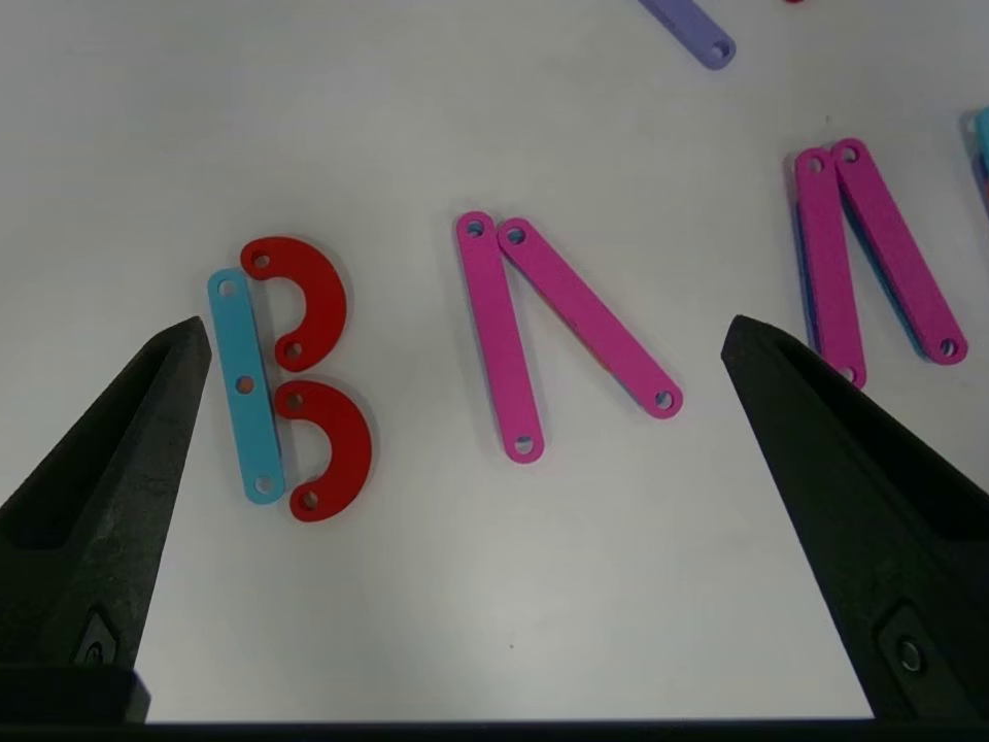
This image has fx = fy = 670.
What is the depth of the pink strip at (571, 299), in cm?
34.3
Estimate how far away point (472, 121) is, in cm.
36.2
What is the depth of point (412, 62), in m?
0.366
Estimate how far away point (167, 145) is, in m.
0.361
